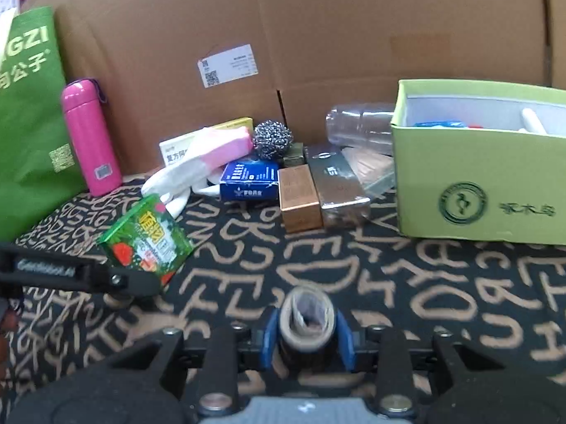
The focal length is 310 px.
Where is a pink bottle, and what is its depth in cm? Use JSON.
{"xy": [90, 136], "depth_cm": 38.5}
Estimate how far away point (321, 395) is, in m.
0.143
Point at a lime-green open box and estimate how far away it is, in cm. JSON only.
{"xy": [491, 177], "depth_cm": 17.5}
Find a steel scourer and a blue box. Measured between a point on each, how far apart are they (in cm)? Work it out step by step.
Steel scourer: pixel (273, 136), depth ≈ 33.0 cm
Blue box: pixel (249, 182), depth ≈ 29.3 cm
Difference across the image ≈ 6.1 cm
Depth difference = 33.0 - 29.3 = 3.7 cm
Straight-line distance = √(difference across the image² + depth difference²) = √(6.1² + 3.7²) = 7.1 cm
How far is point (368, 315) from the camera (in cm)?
18.0
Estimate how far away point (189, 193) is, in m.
0.346
